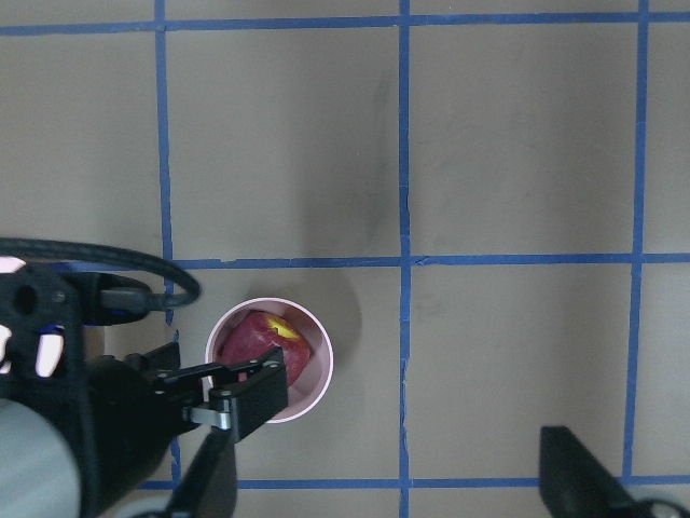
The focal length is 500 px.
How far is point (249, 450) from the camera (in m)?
0.54
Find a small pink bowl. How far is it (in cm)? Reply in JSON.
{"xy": [307, 389], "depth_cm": 52.1}
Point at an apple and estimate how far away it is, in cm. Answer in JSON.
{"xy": [262, 331], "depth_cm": 48.5}
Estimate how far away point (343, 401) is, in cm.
52.9
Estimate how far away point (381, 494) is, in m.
0.54
